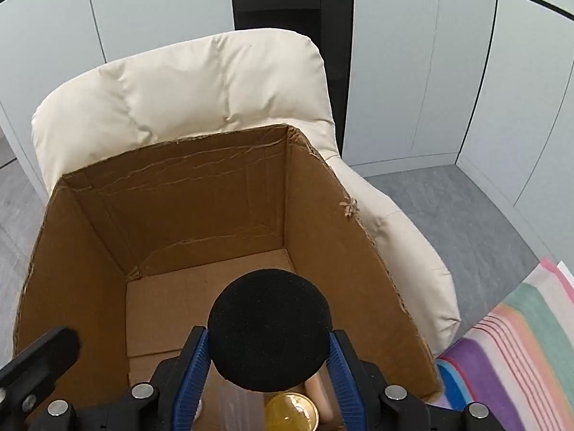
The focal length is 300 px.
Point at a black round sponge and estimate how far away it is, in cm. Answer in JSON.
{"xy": [268, 321], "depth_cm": 11.9}
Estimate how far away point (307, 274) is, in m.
0.38
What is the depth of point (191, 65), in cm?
39.8
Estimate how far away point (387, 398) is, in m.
0.07
